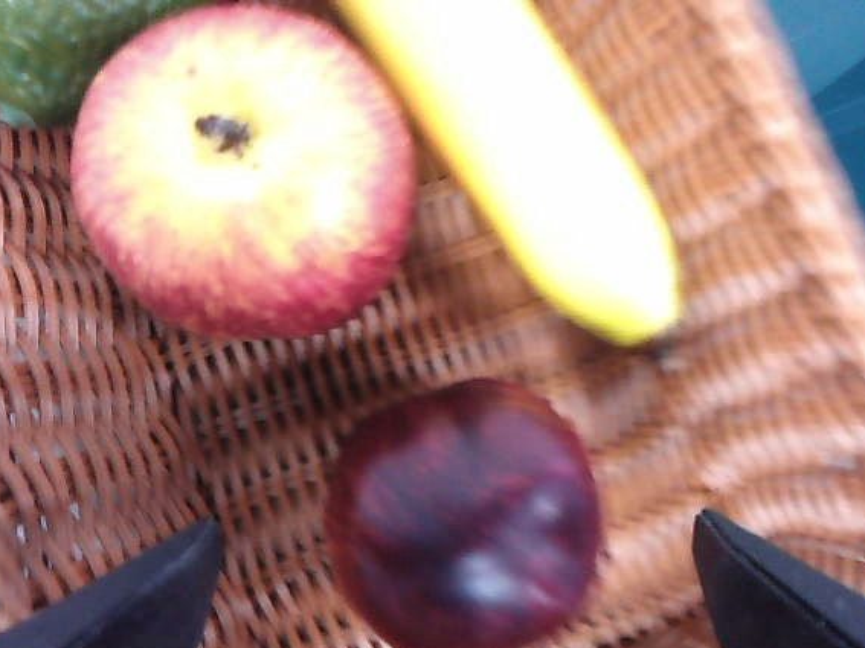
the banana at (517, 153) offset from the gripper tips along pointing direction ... 60 millimeters
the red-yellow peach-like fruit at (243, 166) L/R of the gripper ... left
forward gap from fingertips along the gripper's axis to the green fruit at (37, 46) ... 60 millimeters
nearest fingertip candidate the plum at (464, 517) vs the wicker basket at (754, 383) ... the plum
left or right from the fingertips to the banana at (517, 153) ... right
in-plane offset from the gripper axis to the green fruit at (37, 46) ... left: 92 millimeters; up: 83 millimeters
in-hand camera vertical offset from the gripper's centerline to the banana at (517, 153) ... up: 61 millimeters
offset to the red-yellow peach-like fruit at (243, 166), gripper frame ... left: 40 millimeters; up: 61 millimeters; forward: 26 millimeters
